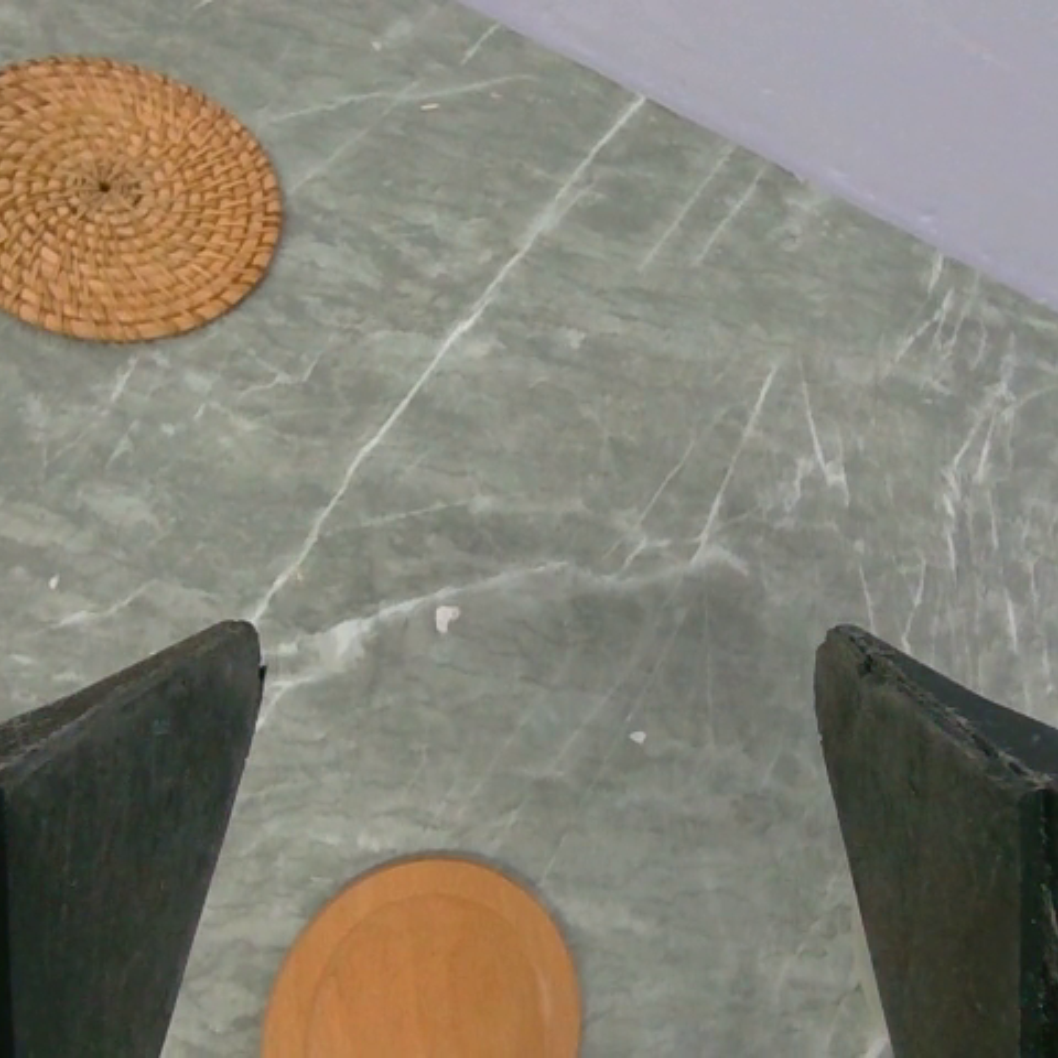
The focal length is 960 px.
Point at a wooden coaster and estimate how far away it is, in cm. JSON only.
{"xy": [428, 968], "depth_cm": 27.4}
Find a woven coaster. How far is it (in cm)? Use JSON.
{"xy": [98, 181], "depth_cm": 31.2}
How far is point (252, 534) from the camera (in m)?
0.298
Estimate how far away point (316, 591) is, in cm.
30.0
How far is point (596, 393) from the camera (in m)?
0.360
